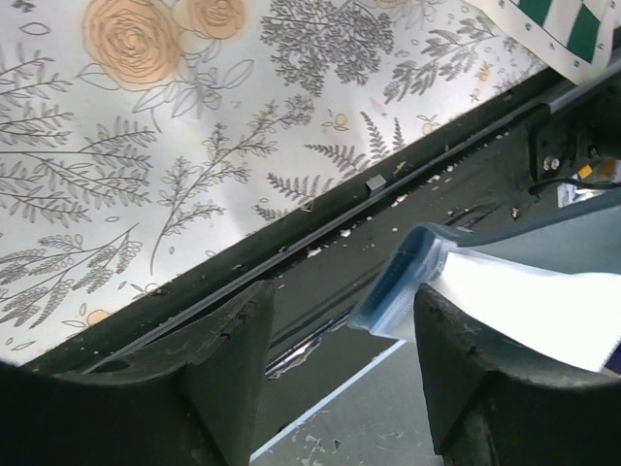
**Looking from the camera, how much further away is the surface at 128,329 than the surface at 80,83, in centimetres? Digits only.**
4.8

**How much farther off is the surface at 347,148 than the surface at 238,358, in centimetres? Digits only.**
16.1

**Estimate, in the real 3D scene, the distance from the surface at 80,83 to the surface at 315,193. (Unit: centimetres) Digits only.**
13.3

